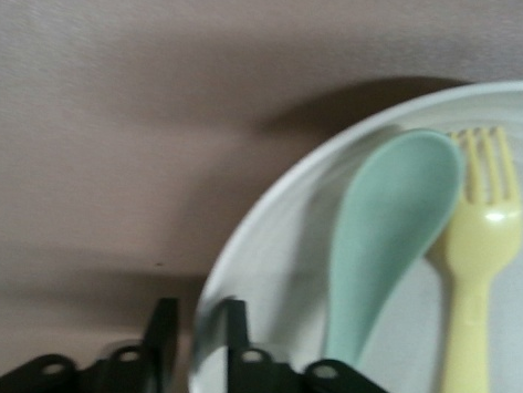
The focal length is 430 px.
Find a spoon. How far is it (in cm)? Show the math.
Pixel: (399, 199)
Edge pixels: (328, 310), (442, 134)
Span in the image = sqrt((442 - 328)**2 + (310 - 134)**2) = 210 px
Actual span ~ 7.1 cm
Depth = focal length * actual span / span in the image = 430 * 7.1 / 210 = 14.5 cm
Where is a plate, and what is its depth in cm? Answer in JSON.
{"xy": [272, 264], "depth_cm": 16.2}
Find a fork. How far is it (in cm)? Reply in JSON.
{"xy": [481, 240], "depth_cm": 15.0}
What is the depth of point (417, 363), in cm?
18.1
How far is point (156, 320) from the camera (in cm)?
14.3
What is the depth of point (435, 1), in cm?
14.5
